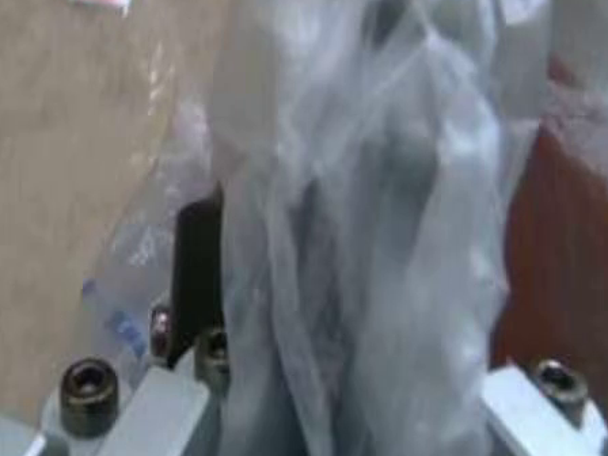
Along the camera's viewing axis, the spot at pixel (185, 18) is 57.0 cm out.
The distance of the spot at pixel (185, 18) from the spot at pixel (181, 12) is about 0.6 cm.
The spot at pixel (11, 255) and the spot at pixel (6, 83) sit about 10.7 cm from each other.
The spot at pixel (6, 83) has a depth from the camera of 48.6 cm.
